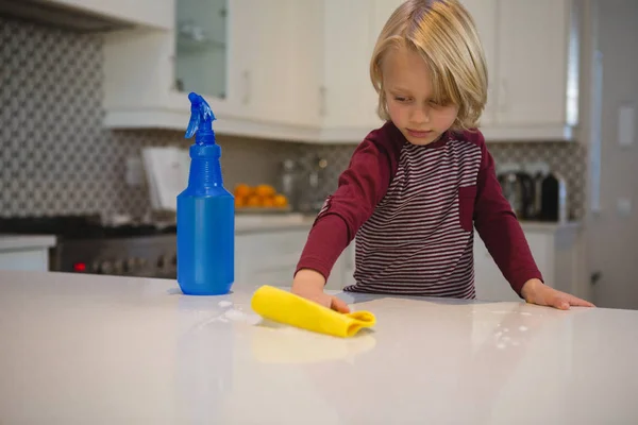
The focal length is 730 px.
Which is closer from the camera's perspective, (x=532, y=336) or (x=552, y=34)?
(x=532, y=336)

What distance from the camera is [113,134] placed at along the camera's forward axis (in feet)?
10.1

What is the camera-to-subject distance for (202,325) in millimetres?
759

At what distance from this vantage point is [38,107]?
270 centimetres

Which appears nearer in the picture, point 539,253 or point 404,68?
point 404,68

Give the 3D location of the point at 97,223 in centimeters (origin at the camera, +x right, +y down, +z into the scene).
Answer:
(-83, 4, 274)

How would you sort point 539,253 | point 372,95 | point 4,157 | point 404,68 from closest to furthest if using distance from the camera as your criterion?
point 404,68, point 4,157, point 539,253, point 372,95

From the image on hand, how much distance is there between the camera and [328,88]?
152 inches

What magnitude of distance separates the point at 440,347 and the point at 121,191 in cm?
265

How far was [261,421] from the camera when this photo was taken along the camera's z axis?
0.46m

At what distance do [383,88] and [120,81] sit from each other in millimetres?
2073

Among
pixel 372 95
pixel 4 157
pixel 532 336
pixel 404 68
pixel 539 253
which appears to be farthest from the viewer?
pixel 372 95

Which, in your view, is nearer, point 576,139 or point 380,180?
point 380,180

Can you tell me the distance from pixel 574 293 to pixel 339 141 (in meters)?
1.42

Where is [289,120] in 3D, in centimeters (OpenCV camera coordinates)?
(-15, -46, 365)

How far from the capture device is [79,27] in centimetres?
272

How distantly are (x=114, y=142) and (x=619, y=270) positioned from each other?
2.73m

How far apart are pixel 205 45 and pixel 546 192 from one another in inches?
67.2

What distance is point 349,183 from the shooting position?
1090mm

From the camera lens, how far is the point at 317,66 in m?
3.83

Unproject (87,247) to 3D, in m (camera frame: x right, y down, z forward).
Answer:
(-0.69, 0.10, 2.20)

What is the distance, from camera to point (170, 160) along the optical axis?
3072 mm

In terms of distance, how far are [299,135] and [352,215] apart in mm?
2774
